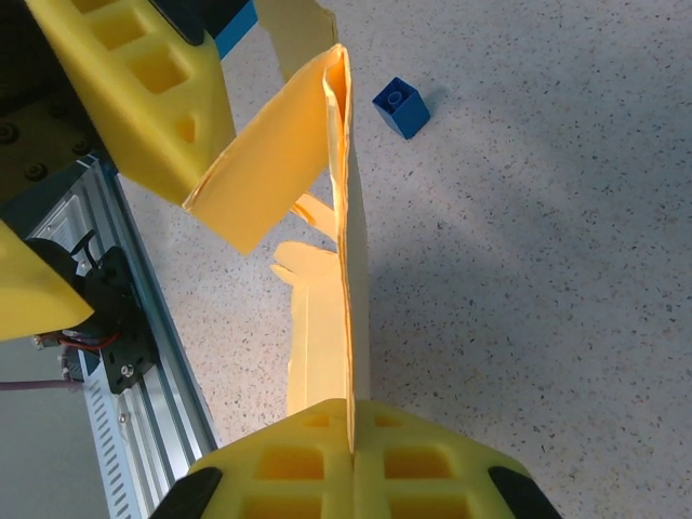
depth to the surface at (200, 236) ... 504 mm
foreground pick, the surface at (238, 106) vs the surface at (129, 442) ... The surface at (129, 442)
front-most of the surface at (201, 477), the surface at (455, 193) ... The surface at (201, 477)
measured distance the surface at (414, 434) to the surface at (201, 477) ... 35 mm
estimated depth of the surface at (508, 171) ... 348 mm
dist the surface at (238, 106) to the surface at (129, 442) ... 423 mm
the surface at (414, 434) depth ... 73 mm
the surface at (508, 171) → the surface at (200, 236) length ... 348 mm
